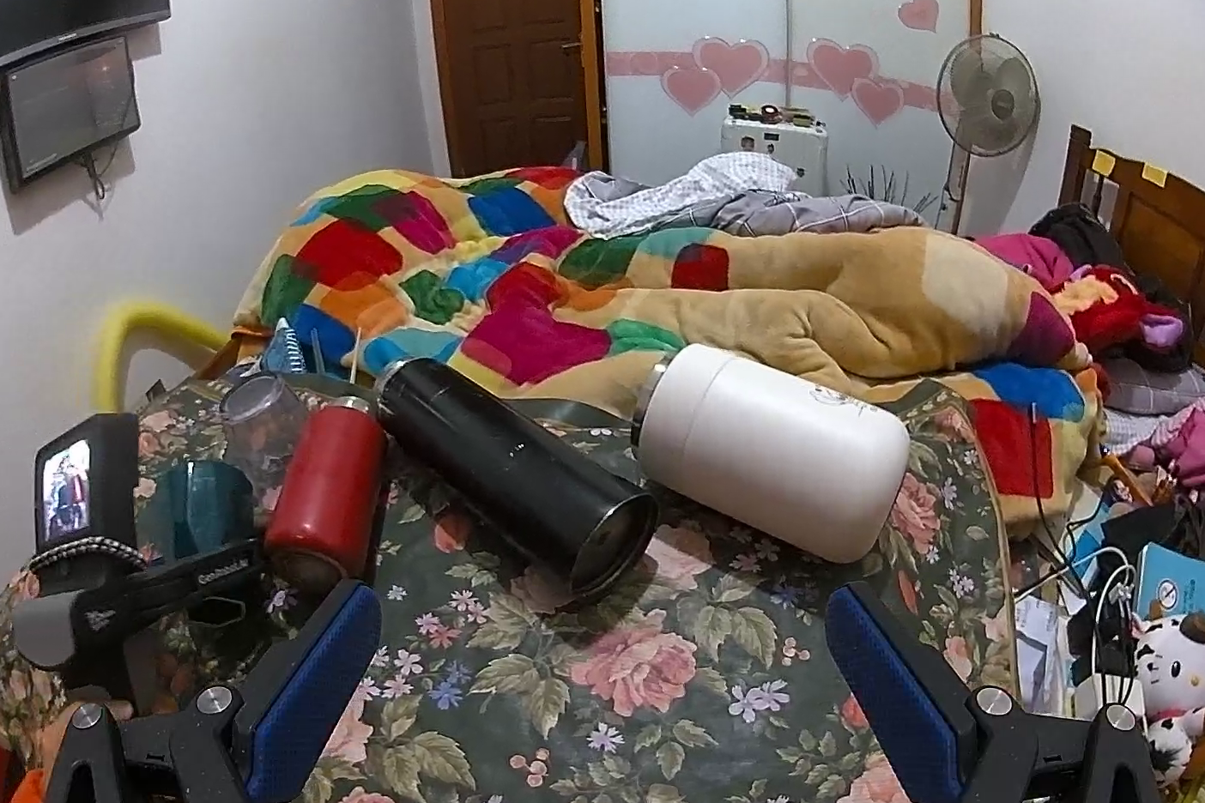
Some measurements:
<question>the white flask how wide
Tell me briefly.</question>
<answer>Close to 8 cm.</answer>
<question>For this image, determine the depth of the white flask. Tell me briefly.</question>
<answer>24 cm.</answer>
<question>how far away is the floral cloth from the camera in this shot
Tell me briefly.</question>
<answer>The camera is 21 cm from the floral cloth.</answer>
<question>Which is farther out, the black bottle or the colourful quilt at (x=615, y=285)? Tell me briefly.</question>
<answer>It's the colourful quilt.</answer>
